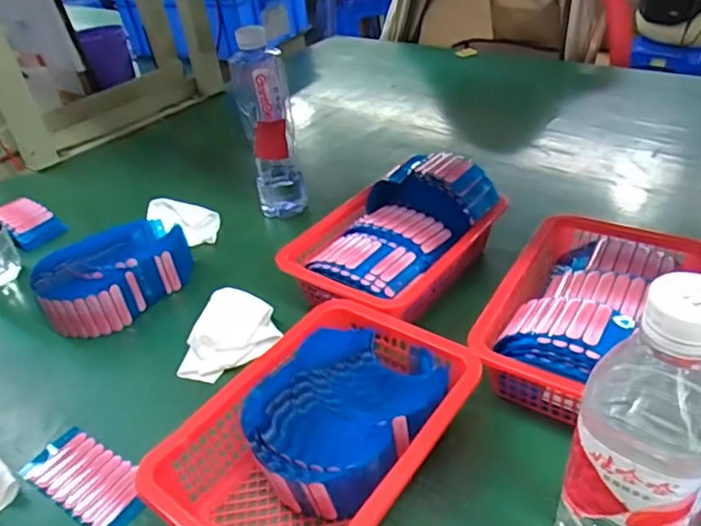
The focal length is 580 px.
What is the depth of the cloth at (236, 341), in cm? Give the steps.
Endpoints: (256, 296), (205, 383)
Physical span: about 9.7 cm
Span in the image = sqrt((256 - 205)^2 + (383 - 296)^2) = 101 px
Depth = focal length * physical span / span in the image = 580 * 9.7 / 101 = 55.7 cm
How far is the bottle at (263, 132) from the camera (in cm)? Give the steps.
Endpoints: (248, 25), (284, 218)
Physical span: about 24.2 cm
Span in the image = sqrt((284 - 248)^2 + (218 - 25)^2) = 196 px
Depth = focal length * physical span / span in the image = 580 * 24.2 / 196 = 71.6 cm
